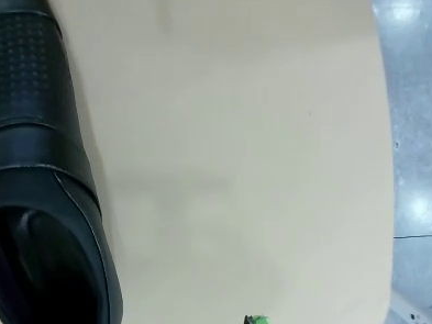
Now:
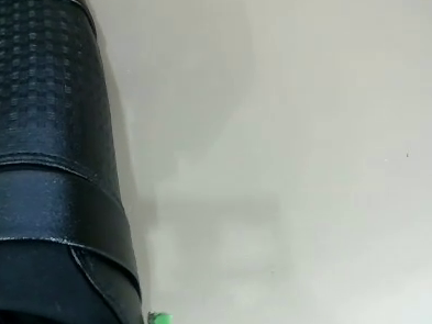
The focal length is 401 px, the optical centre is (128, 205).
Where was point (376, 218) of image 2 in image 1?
[293, 158]
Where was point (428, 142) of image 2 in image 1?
[330, 99]
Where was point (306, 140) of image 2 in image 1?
[233, 104]
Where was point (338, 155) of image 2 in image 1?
[258, 113]
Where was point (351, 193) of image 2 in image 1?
[271, 141]
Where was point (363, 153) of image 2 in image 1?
[277, 111]
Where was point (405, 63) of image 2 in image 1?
[307, 42]
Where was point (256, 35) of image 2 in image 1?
[193, 33]
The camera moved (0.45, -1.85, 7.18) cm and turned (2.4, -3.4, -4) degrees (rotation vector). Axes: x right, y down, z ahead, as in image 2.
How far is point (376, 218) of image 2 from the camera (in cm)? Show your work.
Same point in image 1: (293, 158)
Lens distortion: too large to triangulate
Depth ≈ 16.8 cm
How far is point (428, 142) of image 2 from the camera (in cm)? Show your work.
Same point in image 1: (330, 99)
Lens distortion: too large to triangulate
Depth ≈ 15.4 cm
